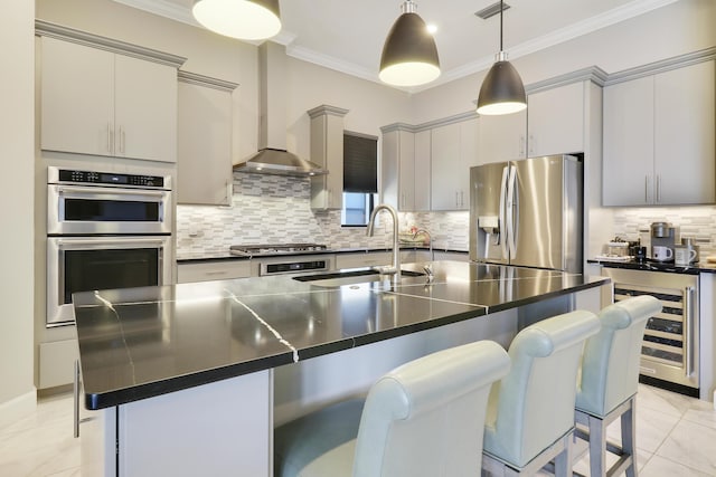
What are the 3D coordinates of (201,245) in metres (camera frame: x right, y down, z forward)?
(-1.53, 0.07, 4.05)

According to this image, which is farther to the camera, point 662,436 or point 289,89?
point 289,89

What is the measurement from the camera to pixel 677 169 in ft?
10.8

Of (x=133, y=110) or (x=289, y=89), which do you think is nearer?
(x=133, y=110)

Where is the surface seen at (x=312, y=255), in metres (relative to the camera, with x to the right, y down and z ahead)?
(-0.45, 0.17, 4.08)

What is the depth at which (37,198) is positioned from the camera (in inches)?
109

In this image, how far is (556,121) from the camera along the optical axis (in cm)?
374

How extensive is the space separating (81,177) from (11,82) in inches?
26.5

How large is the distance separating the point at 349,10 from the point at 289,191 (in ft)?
6.32

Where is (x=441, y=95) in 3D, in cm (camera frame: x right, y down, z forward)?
(111, -190, 550)

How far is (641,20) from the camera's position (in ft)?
12.1

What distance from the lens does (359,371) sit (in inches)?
59.0

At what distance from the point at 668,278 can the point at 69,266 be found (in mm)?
4285

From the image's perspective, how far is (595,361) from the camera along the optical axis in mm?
1501

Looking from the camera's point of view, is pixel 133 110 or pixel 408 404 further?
pixel 133 110

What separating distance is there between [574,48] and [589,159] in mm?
1374

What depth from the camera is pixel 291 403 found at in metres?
1.33

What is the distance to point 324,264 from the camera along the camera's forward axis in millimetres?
4160

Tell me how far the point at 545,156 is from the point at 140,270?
3501mm

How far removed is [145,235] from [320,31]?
270cm

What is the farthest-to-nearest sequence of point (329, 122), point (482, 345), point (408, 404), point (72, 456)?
point (329, 122) → point (72, 456) → point (482, 345) → point (408, 404)

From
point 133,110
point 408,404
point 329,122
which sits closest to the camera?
point 408,404

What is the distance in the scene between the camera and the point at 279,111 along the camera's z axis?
4.36 meters
